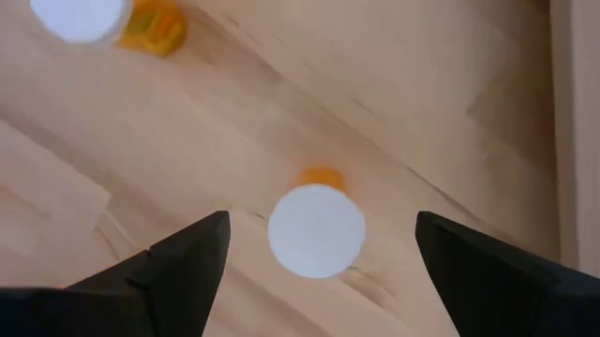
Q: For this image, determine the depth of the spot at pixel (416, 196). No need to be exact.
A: Estimated at 0.20 metres.
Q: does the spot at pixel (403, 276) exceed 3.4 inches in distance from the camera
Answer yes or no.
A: Yes.
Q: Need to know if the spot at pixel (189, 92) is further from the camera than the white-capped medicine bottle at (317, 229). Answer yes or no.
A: Yes.
